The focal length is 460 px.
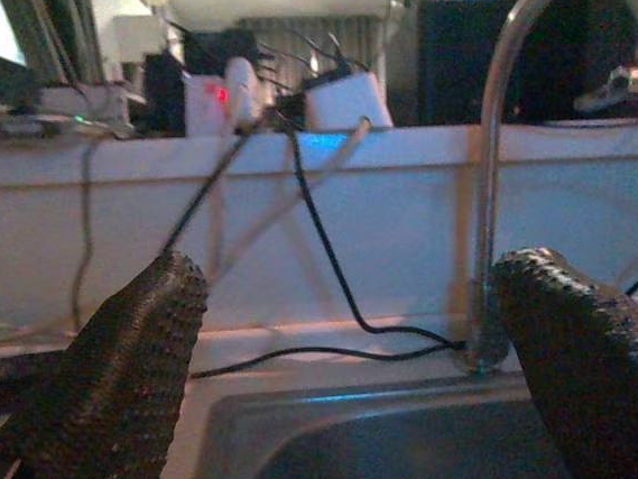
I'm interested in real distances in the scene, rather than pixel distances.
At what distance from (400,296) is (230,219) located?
7.33 inches

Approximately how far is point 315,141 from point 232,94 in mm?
91

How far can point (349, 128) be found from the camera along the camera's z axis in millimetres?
388

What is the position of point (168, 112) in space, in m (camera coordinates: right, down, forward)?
(-0.151, -0.127, 0.451)

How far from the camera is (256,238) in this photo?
0.427 metres

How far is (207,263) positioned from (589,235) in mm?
390

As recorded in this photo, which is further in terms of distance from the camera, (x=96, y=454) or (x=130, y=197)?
(x=130, y=197)

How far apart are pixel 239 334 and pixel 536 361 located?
39.4 cm

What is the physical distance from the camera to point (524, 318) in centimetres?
8.9

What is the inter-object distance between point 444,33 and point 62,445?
0.535 m

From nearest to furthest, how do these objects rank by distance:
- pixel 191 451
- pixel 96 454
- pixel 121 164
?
pixel 96 454 < pixel 191 451 < pixel 121 164

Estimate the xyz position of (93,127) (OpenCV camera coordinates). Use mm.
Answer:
(-198, -99, 392)

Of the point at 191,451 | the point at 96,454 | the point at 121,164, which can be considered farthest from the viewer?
the point at 121,164

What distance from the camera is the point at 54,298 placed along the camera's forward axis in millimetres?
423

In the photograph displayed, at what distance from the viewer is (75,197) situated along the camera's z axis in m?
0.404

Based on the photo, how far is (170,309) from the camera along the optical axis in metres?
0.080

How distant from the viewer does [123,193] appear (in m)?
0.406

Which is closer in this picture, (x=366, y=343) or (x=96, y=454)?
(x=96, y=454)

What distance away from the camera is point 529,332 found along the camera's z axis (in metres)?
0.087

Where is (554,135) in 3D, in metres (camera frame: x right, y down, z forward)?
(0.224, -0.099, 0.429)

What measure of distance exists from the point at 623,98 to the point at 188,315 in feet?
0.759

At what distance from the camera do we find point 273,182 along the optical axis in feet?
1.361

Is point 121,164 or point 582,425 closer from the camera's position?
point 582,425
